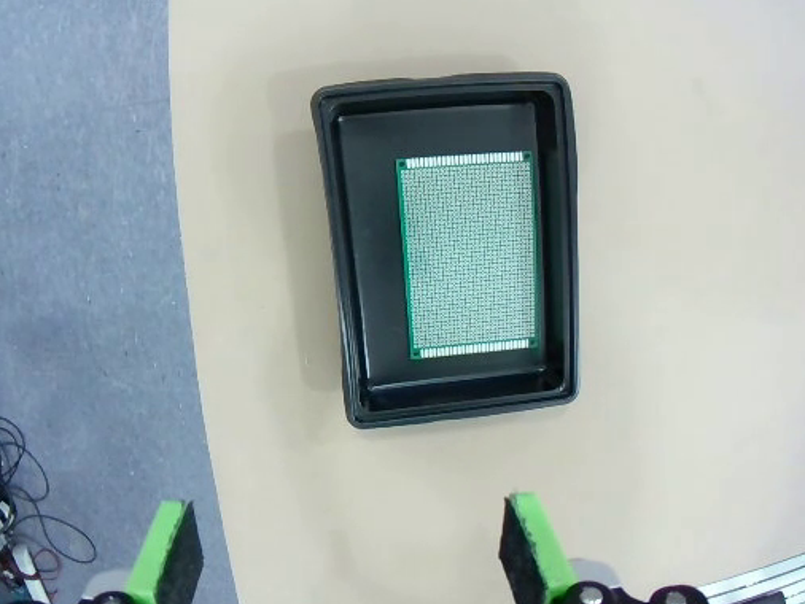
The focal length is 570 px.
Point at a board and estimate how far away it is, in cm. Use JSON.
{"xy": [470, 256], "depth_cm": 32.9}
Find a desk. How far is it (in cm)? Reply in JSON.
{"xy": [700, 135], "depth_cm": 30.8}
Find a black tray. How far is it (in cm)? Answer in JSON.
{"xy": [371, 263], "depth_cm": 33.0}
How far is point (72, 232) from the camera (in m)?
1.18
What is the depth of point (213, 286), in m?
0.34
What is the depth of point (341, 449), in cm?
36.8
